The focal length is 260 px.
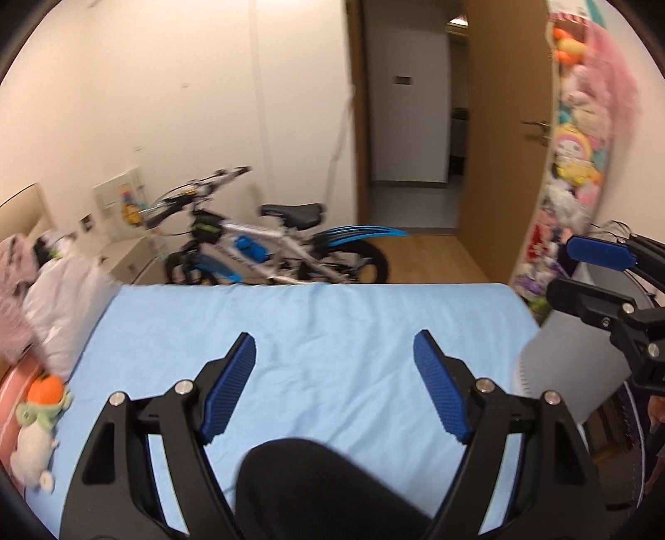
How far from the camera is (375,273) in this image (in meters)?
1.186

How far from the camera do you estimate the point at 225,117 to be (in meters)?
0.962

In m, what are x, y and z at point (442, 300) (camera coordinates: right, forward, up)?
(0.290, 0.638, -0.082)

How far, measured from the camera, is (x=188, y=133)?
39.19 inches

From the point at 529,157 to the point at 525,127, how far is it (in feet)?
0.512

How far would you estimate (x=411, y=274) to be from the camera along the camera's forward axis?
153.3cm

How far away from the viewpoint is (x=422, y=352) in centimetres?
10.8

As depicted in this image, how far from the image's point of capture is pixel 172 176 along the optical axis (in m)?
1.130

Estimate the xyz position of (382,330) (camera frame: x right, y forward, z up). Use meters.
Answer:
(0.114, 0.577, -0.141)

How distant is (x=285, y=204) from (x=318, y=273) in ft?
1.299

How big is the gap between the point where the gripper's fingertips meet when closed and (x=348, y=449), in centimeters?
35.5

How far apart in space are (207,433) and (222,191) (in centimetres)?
133.1

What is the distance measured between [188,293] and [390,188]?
2597 mm

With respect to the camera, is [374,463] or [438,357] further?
[374,463]

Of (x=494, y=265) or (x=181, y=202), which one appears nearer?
(x=181, y=202)

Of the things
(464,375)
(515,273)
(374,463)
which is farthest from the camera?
(515,273)

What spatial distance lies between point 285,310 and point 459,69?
333.9 cm

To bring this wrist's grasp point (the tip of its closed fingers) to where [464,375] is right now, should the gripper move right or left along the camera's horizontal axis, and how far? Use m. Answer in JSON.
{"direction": "right", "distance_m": 0.050}

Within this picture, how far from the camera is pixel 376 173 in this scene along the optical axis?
9.252ft

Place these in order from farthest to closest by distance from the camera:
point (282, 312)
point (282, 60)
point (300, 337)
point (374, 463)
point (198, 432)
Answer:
point (282, 60), point (282, 312), point (300, 337), point (374, 463), point (198, 432)

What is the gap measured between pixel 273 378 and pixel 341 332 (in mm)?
191

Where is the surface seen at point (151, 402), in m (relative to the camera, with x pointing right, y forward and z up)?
(-0.066, 0.066, -0.048)

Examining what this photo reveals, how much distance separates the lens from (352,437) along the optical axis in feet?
1.234

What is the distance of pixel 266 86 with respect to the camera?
0.881 meters

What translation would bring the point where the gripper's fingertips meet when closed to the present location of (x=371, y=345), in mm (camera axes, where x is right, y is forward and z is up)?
(84, 413, -132)

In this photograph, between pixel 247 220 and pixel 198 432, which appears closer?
pixel 198 432

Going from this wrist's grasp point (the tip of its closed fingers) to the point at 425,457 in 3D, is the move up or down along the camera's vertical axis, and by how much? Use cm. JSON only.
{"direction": "down", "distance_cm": 28.7}
